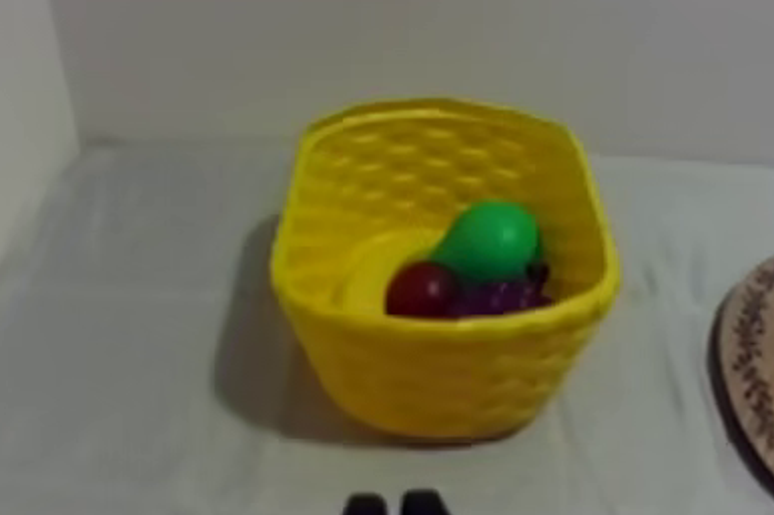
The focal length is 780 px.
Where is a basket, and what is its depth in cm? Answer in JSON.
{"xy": [444, 361], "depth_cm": 38.7}
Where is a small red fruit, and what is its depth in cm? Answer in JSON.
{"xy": [420, 291], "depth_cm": 48.4}
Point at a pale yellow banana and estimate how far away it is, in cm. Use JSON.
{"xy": [373, 271], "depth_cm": 55.0}
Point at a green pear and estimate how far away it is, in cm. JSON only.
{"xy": [488, 241], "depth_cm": 49.7}
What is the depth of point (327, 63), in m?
0.676
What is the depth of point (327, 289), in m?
0.529
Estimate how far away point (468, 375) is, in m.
0.397
